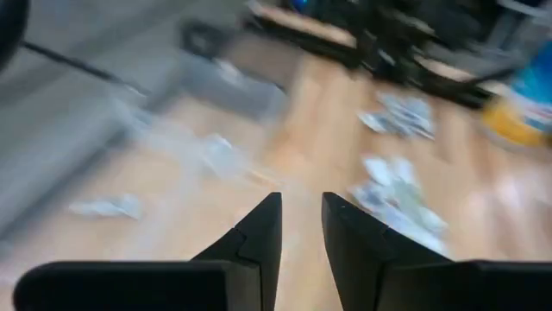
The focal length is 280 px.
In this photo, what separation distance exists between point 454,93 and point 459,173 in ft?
0.78

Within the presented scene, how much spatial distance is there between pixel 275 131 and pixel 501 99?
0.45 meters

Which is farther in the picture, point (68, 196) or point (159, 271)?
point (68, 196)

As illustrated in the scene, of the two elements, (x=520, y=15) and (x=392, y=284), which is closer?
(x=392, y=284)

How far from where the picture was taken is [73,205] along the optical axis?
1.059 ft

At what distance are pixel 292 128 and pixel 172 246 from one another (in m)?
0.27

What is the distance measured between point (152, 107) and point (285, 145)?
0.706 ft

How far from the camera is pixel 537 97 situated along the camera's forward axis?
47.6 cm

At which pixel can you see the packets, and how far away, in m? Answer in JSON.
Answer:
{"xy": [392, 187], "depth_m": 0.416}

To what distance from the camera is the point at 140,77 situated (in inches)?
15.02

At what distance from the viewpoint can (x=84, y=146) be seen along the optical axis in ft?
1.11

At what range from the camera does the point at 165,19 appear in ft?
7.68

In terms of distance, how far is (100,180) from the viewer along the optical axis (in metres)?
0.35

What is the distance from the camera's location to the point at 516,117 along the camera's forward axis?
0.51 meters

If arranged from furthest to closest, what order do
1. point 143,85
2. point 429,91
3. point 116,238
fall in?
point 429,91 → point 143,85 → point 116,238

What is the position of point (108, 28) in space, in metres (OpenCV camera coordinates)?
(-1.284, -0.984, 2.093)

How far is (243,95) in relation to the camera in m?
0.44

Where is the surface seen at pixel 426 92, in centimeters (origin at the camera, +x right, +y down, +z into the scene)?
(33.8, -15.0, 63.1)

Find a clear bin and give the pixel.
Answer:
[229,86]
